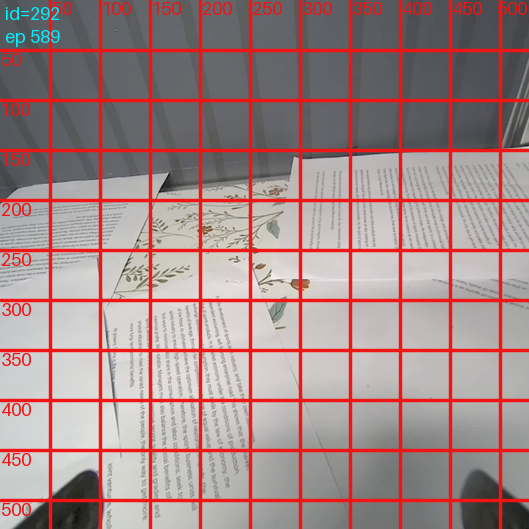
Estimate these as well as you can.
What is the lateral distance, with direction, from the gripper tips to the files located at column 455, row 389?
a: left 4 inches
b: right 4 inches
b
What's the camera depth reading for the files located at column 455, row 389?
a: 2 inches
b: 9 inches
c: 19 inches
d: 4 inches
b
